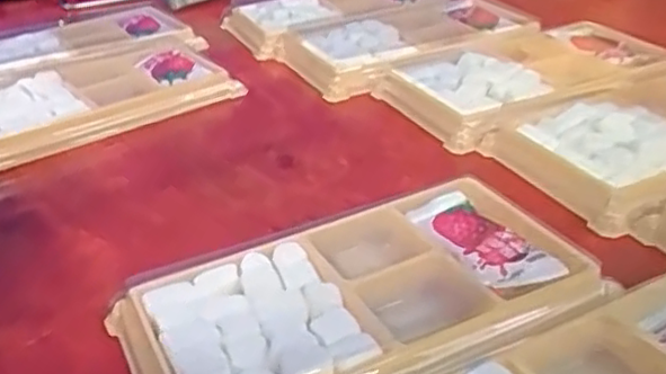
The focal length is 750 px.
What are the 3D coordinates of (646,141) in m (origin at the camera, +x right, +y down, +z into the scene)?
(0.120, -0.017, 0.283)

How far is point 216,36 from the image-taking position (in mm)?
487

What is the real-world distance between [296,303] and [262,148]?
0.134m

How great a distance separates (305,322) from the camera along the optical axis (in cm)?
21.1

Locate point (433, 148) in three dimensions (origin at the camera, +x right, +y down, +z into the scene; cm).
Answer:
(4.4, -1.7, 32.8)

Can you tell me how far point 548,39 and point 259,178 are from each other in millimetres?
180

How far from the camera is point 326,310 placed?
215 mm

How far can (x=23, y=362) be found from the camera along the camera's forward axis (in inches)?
8.88

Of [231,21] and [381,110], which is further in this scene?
[231,21]

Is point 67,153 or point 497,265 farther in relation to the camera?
point 67,153

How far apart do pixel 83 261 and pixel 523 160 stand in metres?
0.169

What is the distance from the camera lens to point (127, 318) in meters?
0.227

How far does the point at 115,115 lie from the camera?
0.364 meters

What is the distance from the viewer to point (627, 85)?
0.350 meters

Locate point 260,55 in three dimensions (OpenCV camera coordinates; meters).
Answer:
(-0.043, -0.079, 0.447)

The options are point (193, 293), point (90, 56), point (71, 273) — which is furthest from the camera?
point (90, 56)

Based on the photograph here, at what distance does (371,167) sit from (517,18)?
0.172 meters

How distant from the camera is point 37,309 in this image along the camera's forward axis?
0.805 feet

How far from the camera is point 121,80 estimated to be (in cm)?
40.8

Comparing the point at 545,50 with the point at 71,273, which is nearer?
the point at 71,273

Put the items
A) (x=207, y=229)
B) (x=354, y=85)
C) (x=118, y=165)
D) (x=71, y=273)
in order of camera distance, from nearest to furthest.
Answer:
(x=71, y=273) < (x=207, y=229) < (x=118, y=165) < (x=354, y=85)

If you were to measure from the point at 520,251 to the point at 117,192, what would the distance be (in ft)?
0.561

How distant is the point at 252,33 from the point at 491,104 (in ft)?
0.608
